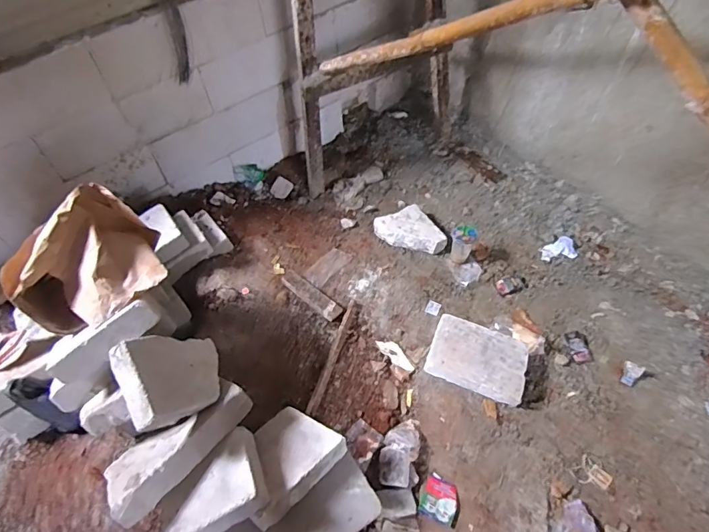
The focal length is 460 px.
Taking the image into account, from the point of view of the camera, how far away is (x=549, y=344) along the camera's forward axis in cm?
155.7

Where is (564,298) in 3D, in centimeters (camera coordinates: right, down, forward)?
(73.0, 11.3, 164.1)

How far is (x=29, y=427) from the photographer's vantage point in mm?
1260

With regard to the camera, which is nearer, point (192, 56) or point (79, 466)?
point (79, 466)

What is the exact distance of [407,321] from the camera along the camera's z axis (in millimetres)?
1620

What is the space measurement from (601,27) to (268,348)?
1472 mm

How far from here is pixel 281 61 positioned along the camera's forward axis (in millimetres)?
1754

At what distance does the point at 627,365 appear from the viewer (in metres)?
1.49

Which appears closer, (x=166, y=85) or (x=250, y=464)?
(x=250, y=464)

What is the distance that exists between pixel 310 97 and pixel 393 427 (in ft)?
3.83

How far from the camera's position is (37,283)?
3.489ft

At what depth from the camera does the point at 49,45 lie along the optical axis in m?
1.34

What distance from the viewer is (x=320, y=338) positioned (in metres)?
1.53

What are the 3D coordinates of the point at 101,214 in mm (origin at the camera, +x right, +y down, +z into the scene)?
(-664, -134, 1168)

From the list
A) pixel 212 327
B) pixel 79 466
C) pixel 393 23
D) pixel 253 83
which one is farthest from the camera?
pixel 393 23

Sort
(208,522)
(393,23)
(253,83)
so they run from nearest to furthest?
(208,522), (253,83), (393,23)

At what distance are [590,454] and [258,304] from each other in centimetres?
110.9

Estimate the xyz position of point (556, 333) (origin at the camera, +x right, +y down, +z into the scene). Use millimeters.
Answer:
(674, 224, 1569)

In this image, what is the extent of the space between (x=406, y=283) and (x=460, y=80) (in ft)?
3.17

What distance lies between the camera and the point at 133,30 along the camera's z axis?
1.35m

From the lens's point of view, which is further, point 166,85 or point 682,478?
point 166,85

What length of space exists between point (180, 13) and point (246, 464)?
1.31 m

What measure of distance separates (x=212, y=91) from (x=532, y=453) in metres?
1.59
